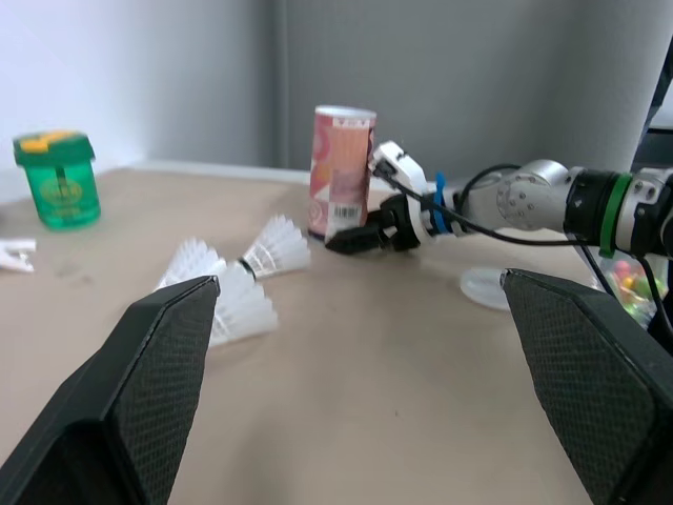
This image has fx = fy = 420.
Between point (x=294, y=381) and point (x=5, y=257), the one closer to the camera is point (x=294, y=381).
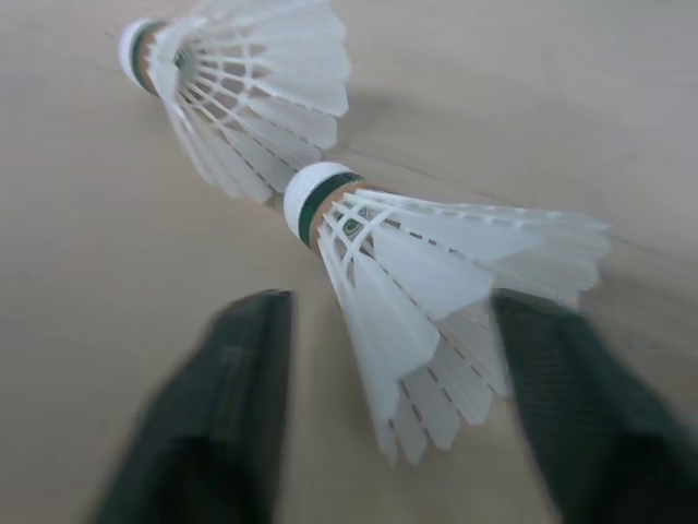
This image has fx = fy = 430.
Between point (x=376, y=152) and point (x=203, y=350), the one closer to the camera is point (x=203, y=350).
